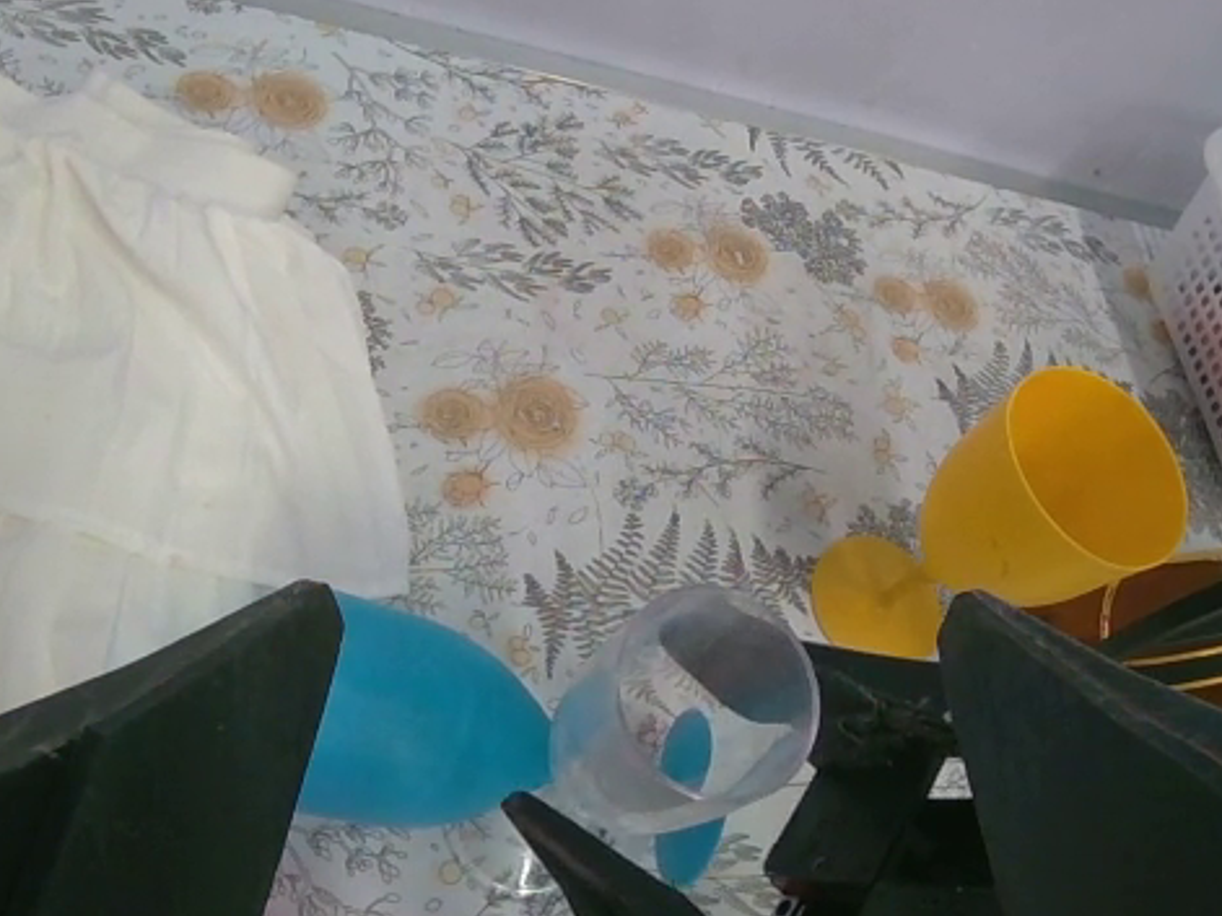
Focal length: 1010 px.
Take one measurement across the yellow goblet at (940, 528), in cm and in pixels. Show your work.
Actual size ≈ 18.0 cm
Opposite edges: (812, 579), (1165, 441)
Size in pixels = √((1165 - 812)² + (579 - 441)²) = 379 px
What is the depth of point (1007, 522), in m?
0.37
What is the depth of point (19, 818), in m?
0.08
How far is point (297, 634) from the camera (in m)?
0.13
